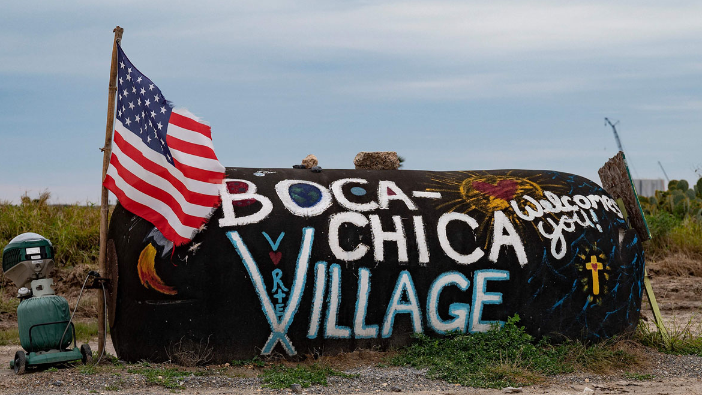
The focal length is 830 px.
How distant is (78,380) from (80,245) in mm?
9472

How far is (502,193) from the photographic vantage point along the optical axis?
9613mm

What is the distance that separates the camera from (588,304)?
30.6 feet

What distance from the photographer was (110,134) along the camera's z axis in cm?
922

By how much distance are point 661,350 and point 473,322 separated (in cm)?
265

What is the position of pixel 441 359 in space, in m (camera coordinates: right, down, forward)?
(0.94, 1.68, 8.63)

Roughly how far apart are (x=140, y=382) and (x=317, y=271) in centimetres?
201

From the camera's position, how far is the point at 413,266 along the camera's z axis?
8771mm

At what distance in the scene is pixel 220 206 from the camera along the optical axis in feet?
28.5

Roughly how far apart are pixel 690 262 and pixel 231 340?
14.0 metres

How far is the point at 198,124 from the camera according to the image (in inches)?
343

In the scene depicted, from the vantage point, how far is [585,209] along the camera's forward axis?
31.7 feet

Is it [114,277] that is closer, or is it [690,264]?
[114,277]

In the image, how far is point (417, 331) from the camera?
29.1ft

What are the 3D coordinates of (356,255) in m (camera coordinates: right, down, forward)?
(0.06, 0.60, 8.69)

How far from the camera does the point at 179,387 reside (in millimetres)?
7998

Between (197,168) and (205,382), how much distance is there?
7.00 ft

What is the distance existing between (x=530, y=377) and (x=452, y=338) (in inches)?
36.2

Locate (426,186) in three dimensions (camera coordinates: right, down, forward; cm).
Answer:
(87, -13, 952)

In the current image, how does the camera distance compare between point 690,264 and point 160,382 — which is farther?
point 690,264
